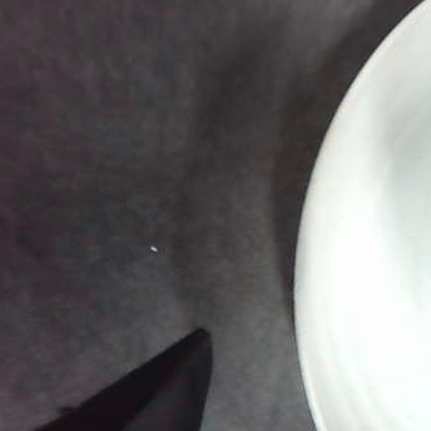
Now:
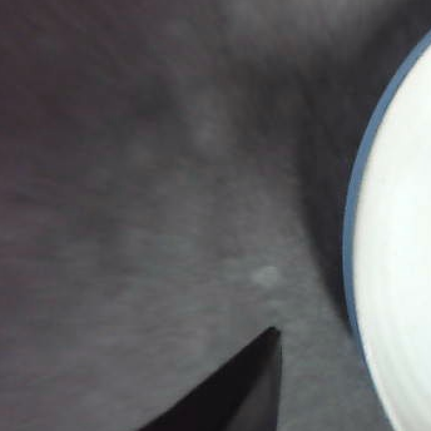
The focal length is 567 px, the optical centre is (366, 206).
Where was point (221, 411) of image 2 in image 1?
on the gripper
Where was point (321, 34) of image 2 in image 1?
out of view
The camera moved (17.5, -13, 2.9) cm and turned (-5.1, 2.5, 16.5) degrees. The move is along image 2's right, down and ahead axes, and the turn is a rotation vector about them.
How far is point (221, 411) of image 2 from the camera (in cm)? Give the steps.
Match in image 1: it moves with the camera, so can't triangulate
Depth: about 8.7 cm
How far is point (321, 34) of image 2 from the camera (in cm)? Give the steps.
Match in image 1: out of view, so can't triangulate
Depth: about 20.3 cm
